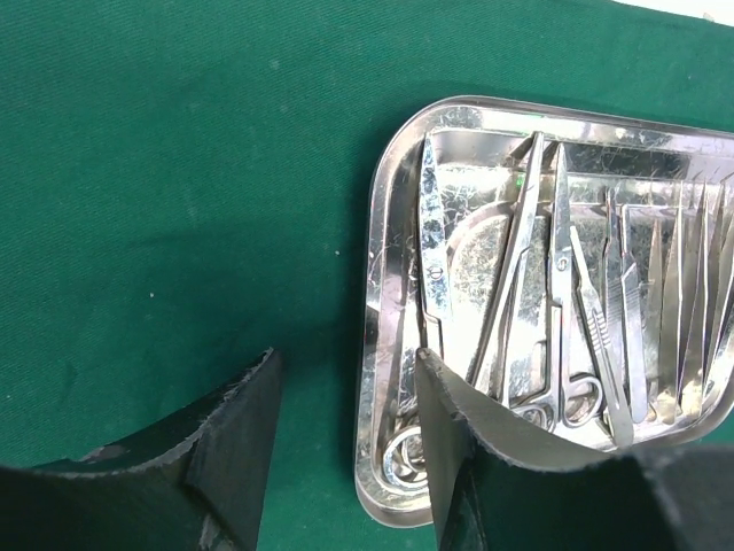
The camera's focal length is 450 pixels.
What's the z-distance of point (207, 375) from the camera in centimetres? -> 14.3
Estimate how far from the lens point (369, 93) is. [centimetres] -> 14.0
What's the depth to point (475, 80) in centimetres? -> 15.4
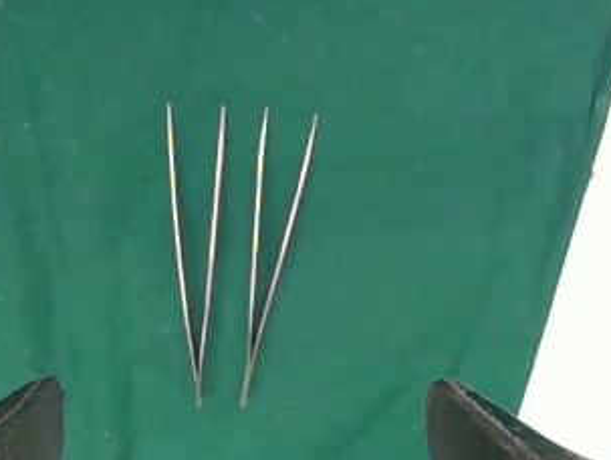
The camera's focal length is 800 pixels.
What's the z-distance of point (581, 124) from the camera in centimetres? -> 25.7
Estimate how far from the lens point (271, 21) is. [centimetres] -> 23.9
What's the depth to point (11, 156) in centimetres? -> 26.4
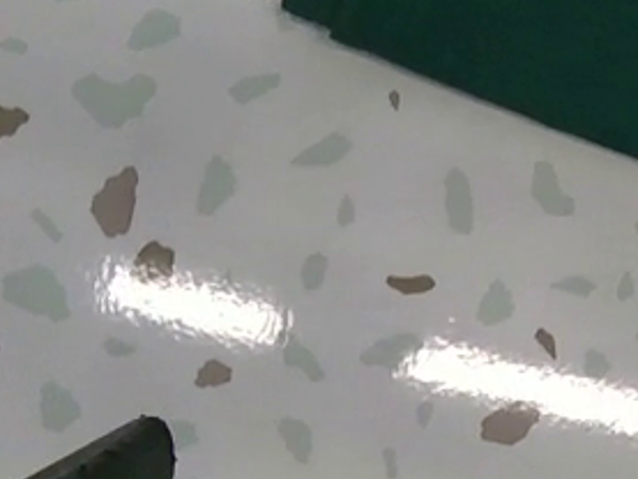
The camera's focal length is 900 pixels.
What's the z-distance of point (31, 289) from the camera in centimetres? -> 27.8
Estimate how far from the lens point (155, 254) is. [centimetres] -> 27.3
What's the depth to point (616, 132) in centimetres? -> 25.0
